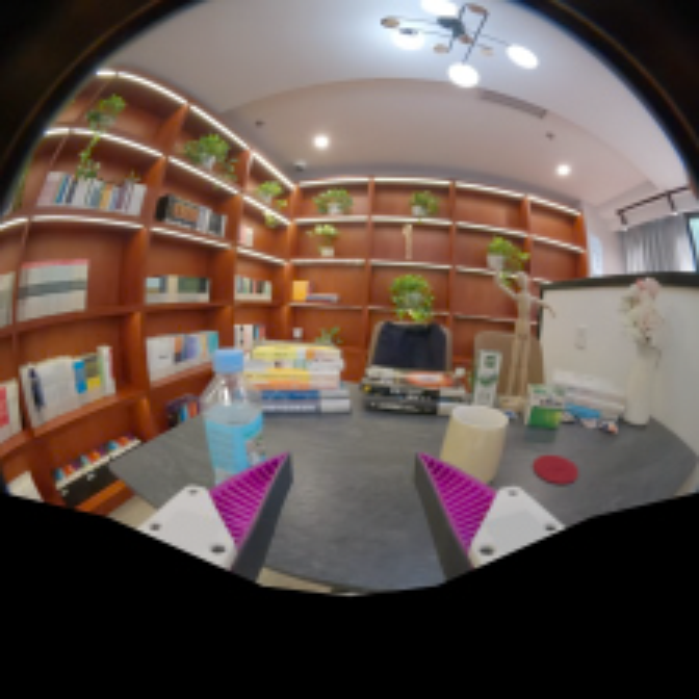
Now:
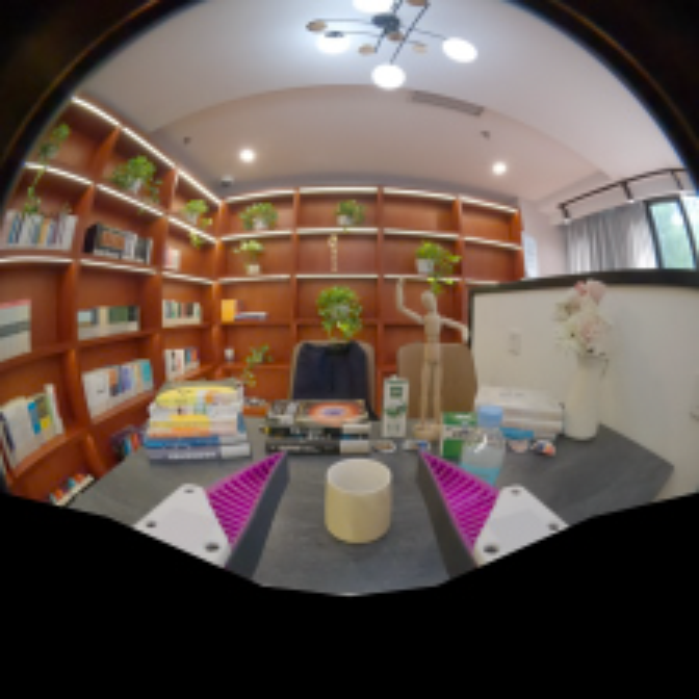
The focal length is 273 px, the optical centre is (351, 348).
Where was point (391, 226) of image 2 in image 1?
[463, 219]
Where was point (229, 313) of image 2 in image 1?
[300, 293]
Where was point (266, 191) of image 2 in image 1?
[341, 178]
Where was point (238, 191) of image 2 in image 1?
[312, 177]
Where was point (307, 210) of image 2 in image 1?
[382, 199]
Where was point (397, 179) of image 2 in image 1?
[469, 174]
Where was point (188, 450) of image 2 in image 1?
[285, 402]
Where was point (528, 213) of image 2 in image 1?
[590, 217]
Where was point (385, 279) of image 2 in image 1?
[457, 270]
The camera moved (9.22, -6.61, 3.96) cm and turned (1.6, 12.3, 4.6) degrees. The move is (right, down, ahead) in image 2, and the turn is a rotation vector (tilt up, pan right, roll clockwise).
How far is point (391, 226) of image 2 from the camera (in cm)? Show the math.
In image 1: (463, 219)
Lens distortion: too large to triangulate
Depth ≈ 246.0 cm
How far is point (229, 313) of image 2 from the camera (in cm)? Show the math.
In image 1: (300, 293)
Lens distortion: too large to triangulate
Depth ≈ 251.6 cm
